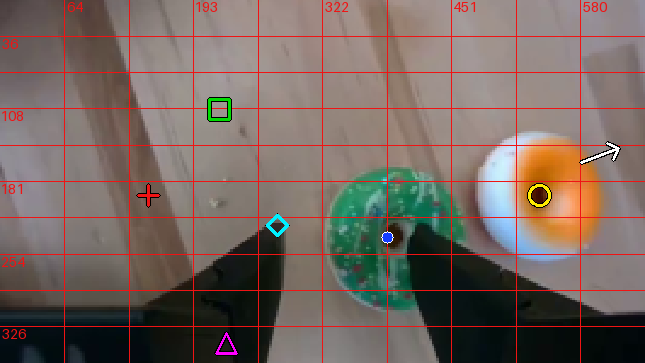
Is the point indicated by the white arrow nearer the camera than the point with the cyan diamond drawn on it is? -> no
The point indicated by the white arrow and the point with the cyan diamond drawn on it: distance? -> 14.4 cm
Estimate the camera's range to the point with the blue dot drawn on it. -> 10.4 cm
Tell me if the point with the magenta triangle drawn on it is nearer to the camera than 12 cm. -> yes
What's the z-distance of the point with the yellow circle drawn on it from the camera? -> 11.5 cm
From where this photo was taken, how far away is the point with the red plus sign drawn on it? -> 10.5 cm
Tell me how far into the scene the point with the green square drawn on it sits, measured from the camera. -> 11.0 cm
